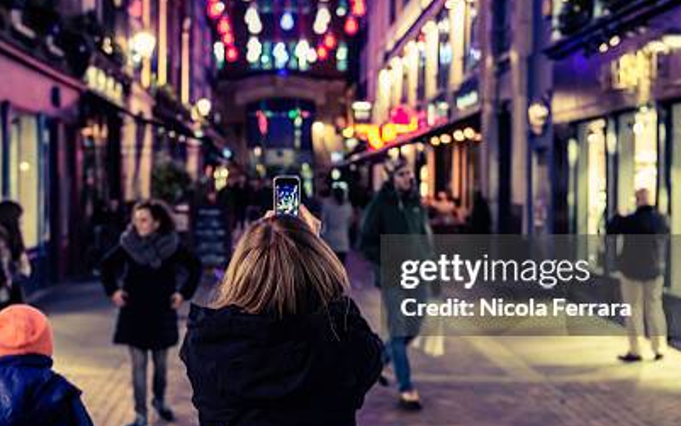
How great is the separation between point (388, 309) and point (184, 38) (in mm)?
37890

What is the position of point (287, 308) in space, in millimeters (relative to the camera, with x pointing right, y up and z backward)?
(-149, -268, -3210)

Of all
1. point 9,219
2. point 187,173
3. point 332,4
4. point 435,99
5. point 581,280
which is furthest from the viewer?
point 332,4

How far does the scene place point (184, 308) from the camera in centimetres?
1651

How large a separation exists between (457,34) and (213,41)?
3838 cm

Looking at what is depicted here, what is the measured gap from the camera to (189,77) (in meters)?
48.8

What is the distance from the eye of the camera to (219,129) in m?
71.5

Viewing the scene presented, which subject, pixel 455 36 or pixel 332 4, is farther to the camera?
pixel 332 4

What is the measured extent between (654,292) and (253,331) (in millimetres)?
9301

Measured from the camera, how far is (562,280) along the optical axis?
1711 cm

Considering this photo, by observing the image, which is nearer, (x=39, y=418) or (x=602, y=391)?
(x=39, y=418)

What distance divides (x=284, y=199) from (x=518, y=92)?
18.3m

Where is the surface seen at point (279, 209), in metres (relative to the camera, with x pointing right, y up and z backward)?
(-0.22, 0.01, -4.12)

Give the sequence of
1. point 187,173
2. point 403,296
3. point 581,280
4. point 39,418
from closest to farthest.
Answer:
point 39,418 → point 403,296 → point 581,280 → point 187,173

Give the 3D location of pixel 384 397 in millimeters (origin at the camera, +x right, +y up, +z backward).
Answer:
(375, -1579, -9771)

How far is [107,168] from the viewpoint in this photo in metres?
25.7

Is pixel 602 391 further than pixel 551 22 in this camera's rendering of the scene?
No

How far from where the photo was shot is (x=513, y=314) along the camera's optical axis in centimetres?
1538

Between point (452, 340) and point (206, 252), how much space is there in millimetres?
9164

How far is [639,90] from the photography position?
14796 mm

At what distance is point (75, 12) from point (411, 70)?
19.8 m

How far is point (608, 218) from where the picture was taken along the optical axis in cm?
1648

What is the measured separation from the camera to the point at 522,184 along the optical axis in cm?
2204
